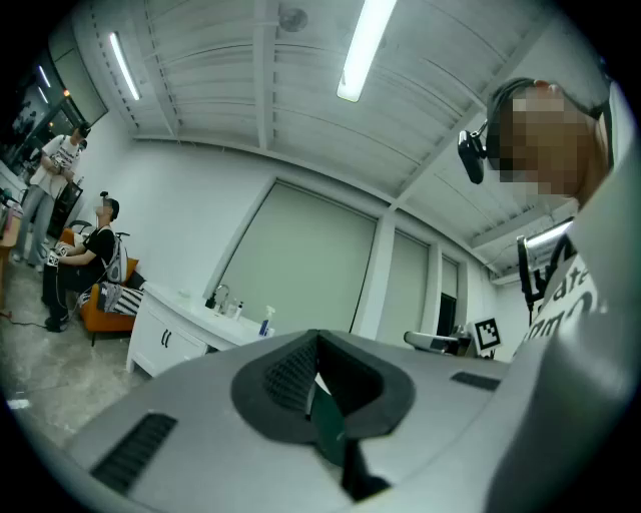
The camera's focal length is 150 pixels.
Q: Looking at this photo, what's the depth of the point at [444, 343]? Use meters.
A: 0.214 m
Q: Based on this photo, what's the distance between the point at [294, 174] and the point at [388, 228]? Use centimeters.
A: 145.9 cm
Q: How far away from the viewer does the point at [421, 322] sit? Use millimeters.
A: 1810 mm
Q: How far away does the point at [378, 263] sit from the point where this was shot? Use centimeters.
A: 174.2 cm
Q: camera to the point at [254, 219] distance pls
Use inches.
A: 69.5 in
